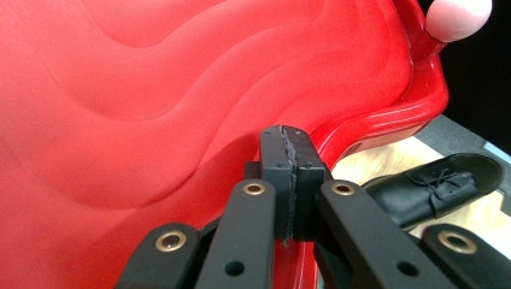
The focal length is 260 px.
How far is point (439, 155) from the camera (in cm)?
55.0
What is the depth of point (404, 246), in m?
0.051
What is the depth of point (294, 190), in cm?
8.2
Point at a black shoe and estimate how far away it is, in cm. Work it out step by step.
Position in the image: (421, 194)
Opposite edges: (428, 163), (443, 214)
Size in pixels = √((443 - 428)² + (214 - 163)²) = 53 px
Physical size ≈ 8.3 cm
Depth = focal length × physical size / size in pixels = 260 × 8.3 / 53 = 40.7 cm
